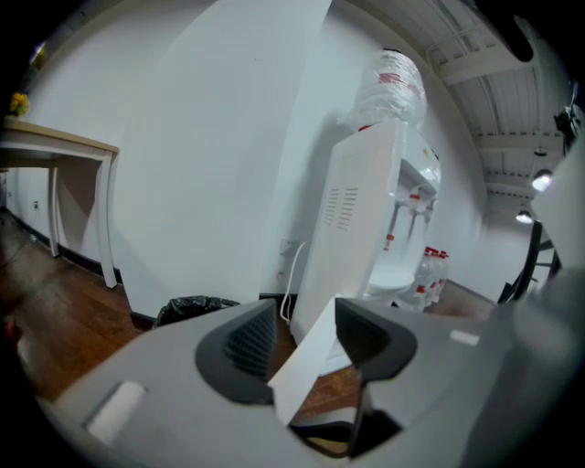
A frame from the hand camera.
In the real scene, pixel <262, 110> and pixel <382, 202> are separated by 0.38 metres, point to point.
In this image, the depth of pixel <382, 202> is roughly 0.25 metres.
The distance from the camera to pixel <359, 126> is 0.34 metres.
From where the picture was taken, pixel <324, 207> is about 0.45 metres away.
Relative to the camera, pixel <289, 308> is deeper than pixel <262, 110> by 0.38 metres.
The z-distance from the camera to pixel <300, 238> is 0.65 metres.
